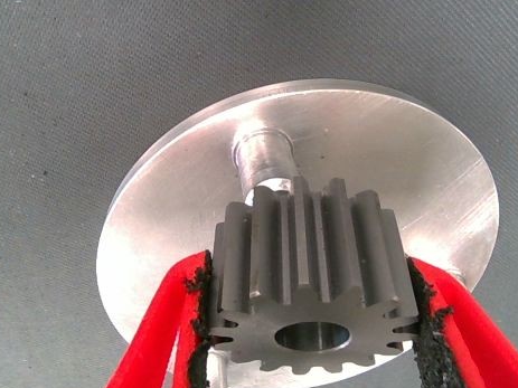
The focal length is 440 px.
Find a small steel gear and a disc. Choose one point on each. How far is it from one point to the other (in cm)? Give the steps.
Small steel gear: at (312, 290), depth ~ 7.4 cm
Disc: at (363, 133), depth ~ 12.2 cm
Difference across the image ~ 3.6 cm
Depth difference = 12.2 - 7.4 = 4.8 cm
Total distance = sqrt(difference across the image**2 + depth difference**2) = sqrt(3.6**2 + 4.8**2) = 6.0 cm
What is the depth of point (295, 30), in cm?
11.0
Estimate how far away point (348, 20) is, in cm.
11.1
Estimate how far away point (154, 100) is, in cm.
11.4
